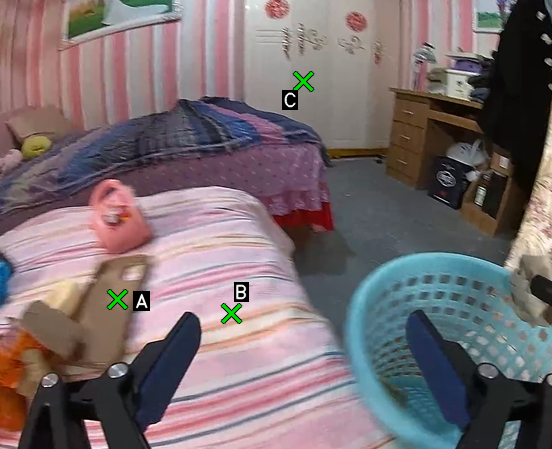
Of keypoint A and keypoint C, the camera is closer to keypoint A.
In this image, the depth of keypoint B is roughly 223 mm.
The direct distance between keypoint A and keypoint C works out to 2332 mm.
